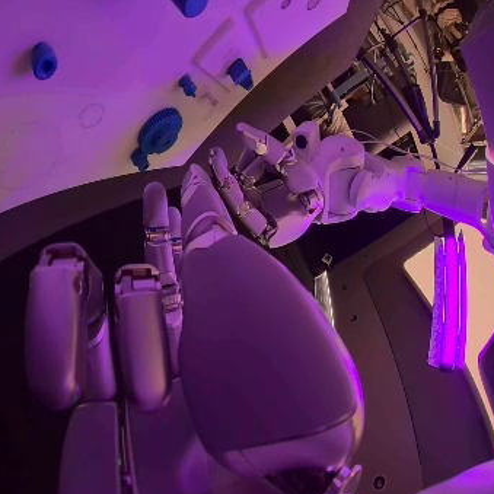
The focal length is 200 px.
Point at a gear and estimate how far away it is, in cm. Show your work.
Location: (158, 128)
Endpoints: (141, 151), (178, 114)
Apparent size = √((178 - 141)² + (151 - 114)²) = 52 px
Real size ≈ 5.8 cm
Depth = focal length × real size / apparent size = 200 × 5.8 / 52 = 22.3 cm
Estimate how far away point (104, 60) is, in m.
0.098
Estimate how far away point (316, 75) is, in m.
0.406
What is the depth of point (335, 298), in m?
2.309
